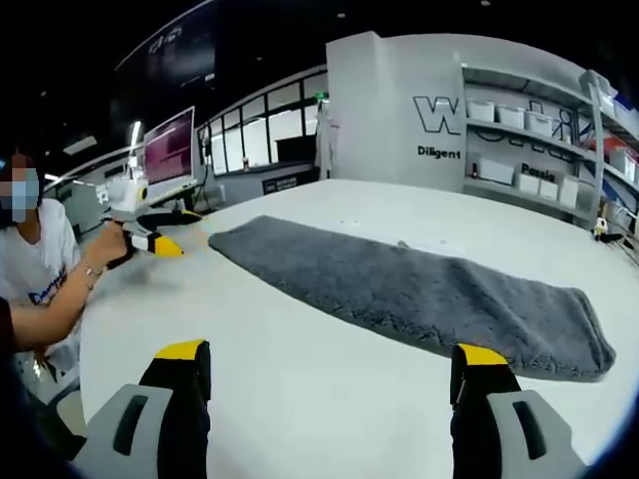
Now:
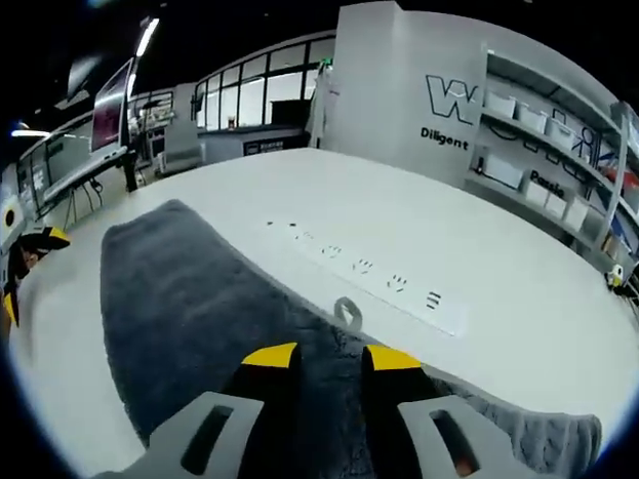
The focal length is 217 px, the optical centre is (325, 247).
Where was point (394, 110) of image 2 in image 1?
[390, 134]
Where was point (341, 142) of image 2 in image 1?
[347, 171]
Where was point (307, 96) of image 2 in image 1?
[309, 132]
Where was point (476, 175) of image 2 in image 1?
[472, 180]
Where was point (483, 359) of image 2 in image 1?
[476, 258]
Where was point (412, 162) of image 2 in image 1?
[414, 180]
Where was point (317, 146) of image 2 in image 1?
[327, 177]
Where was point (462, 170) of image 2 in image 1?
[459, 178]
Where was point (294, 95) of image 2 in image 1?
[297, 133]
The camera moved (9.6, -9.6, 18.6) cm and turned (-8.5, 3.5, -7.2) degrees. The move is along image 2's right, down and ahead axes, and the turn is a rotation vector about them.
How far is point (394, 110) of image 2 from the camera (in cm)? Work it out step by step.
Same point in image 1: (390, 134)
Lens distortion: too large to triangulate
Estimated depth ≈ 190.7 cm
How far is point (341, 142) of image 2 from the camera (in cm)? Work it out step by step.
Same point in image 1: (347, 171)
Lens distortion: too large to triangulate
Estimated depth ≈ 232.2 cm
